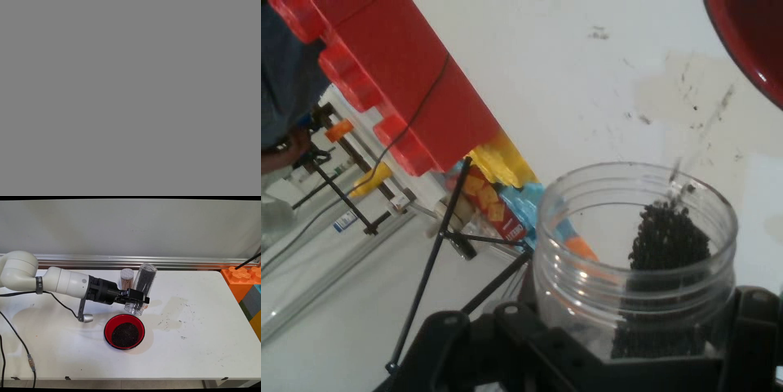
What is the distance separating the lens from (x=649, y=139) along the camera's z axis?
1.376ft

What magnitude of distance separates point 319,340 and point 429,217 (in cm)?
73.9

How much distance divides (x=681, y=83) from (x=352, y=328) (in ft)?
6.91

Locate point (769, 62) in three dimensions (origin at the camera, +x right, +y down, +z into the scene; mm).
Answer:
(105, -57, 213)

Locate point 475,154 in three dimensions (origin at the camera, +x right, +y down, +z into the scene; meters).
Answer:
(-0.104, -0.086, 1.053)

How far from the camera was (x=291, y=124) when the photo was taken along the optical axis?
980 millimetres

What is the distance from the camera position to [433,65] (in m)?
0.85

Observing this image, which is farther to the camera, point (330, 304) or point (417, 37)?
point (330, 304)

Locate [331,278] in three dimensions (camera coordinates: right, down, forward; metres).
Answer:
(-1.016, 0.438, 2.621)

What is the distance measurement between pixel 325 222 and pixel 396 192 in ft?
5.11

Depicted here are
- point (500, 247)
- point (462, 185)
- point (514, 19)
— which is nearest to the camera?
point (514, 19)

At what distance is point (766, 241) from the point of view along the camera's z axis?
394mm

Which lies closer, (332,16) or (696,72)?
(696,72)

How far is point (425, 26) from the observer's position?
84.2 cm

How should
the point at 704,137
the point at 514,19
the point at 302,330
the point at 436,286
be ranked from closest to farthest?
the point at 704,137, the point at 514,19, the point at 436,286, the point at 302,330

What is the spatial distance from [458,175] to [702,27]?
873 mm

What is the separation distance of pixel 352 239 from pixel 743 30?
2.97 meters

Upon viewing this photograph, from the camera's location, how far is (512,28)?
1.541 feet

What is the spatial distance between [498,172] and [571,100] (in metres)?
0.55

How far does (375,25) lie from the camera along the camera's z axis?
0.81 metres

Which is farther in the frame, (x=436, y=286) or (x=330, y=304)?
(x=330, y=304)

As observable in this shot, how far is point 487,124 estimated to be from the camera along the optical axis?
35.25 inches

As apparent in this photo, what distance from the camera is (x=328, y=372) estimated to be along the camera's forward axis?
2.01 m
